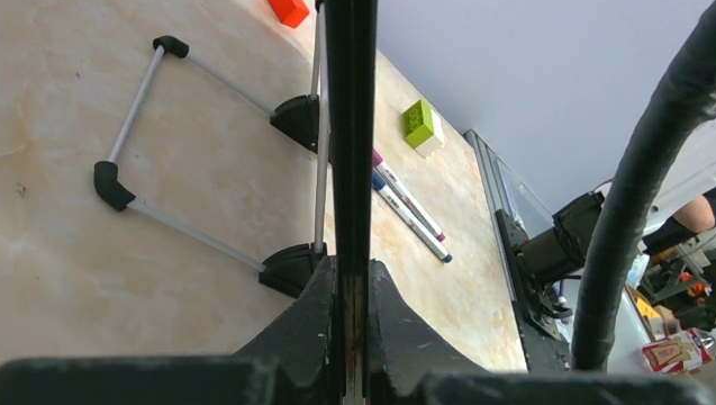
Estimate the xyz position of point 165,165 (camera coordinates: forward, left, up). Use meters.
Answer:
(0.273, 0.109, 0.021)

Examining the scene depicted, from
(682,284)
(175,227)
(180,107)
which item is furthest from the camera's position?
(682,284)

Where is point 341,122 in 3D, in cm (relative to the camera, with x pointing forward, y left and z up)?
(6.7, 0.2, 1.1)

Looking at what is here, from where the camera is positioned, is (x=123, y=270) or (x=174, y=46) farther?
(x=174, y=46)

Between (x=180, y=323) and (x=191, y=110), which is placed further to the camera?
(x=191, y=110)

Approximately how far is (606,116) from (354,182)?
0.91 meters

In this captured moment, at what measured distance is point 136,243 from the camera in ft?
0.76

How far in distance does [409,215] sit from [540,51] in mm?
477

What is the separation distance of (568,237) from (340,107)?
22.94 inches

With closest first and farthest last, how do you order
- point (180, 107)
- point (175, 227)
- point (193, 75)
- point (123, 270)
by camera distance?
point (123, 270)
point (175, 227)
point (180, 107)
point (193, 75)

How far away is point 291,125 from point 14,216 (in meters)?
0.22

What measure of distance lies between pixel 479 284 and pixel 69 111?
41.3 centimetres

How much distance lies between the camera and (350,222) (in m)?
0.08

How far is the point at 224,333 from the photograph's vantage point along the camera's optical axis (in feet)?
0.79

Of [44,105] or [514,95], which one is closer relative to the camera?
[44,105]

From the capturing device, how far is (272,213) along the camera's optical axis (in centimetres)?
32.1

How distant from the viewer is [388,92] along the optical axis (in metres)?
0.65

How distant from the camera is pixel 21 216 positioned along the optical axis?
0.20 metres

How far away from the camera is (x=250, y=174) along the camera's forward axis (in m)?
0.33

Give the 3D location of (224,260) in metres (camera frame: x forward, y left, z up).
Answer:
(0.267, 0.074, -0.032)

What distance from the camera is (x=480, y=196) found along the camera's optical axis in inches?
27.51

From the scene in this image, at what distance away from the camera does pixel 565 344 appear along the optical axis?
601mm

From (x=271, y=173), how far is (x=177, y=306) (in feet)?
0.46
